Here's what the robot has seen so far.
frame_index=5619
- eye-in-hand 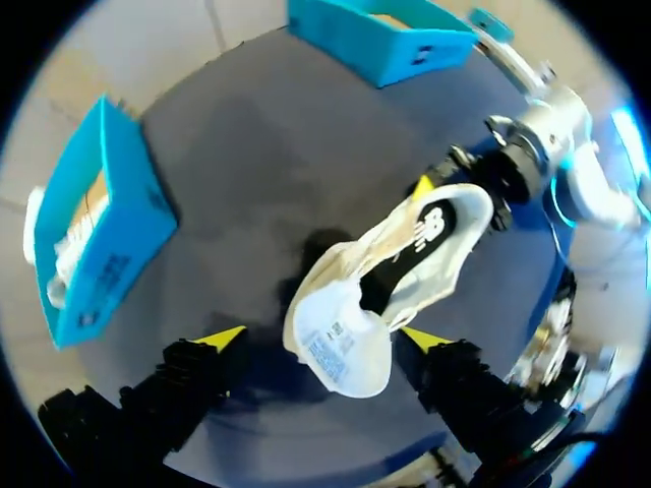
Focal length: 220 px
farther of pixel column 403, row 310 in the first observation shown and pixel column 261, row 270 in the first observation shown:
pixel column 261, row 270 in the first observation shown
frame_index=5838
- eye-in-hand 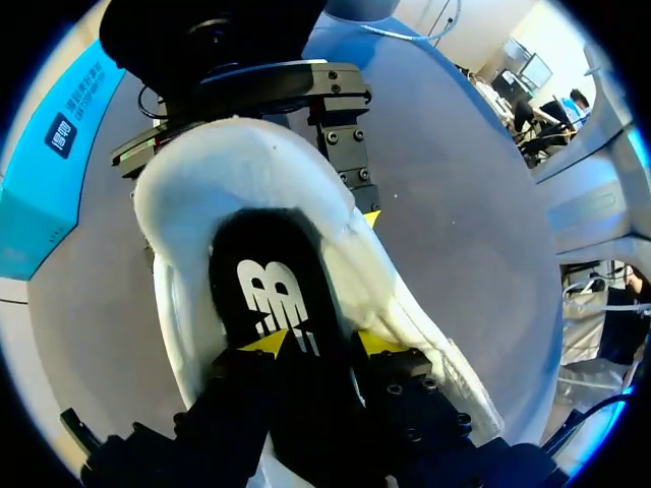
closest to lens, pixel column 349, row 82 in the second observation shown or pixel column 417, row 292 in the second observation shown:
pixel column 349, row 82 in the second observation shown
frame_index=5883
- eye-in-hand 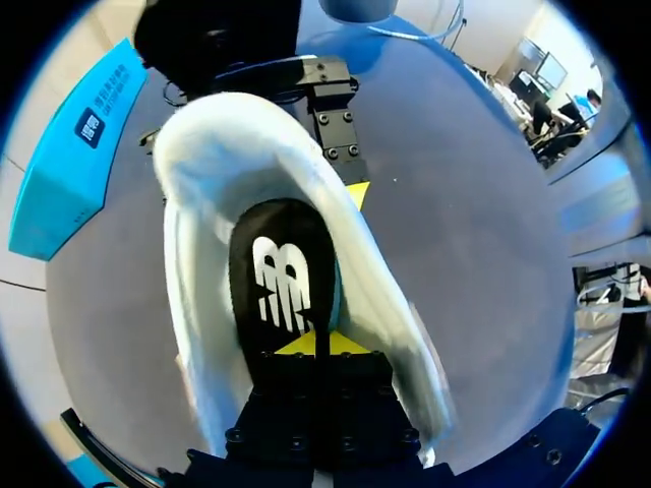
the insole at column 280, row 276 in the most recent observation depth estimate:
4.7 inches
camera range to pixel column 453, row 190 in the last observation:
6.9 inches
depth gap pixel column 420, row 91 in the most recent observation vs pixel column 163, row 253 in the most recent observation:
1.7 inches
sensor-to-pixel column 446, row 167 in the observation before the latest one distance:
7.1 inches
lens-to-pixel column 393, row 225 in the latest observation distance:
6.6 inches
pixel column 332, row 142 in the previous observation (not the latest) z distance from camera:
3.5 inches
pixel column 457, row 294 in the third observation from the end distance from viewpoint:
11.3 inches
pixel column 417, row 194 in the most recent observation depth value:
6.8 inches
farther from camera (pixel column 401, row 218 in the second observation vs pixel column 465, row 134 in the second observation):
pixel column 465, row 134 in the second observation
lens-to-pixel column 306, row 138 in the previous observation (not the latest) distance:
6.6 inches
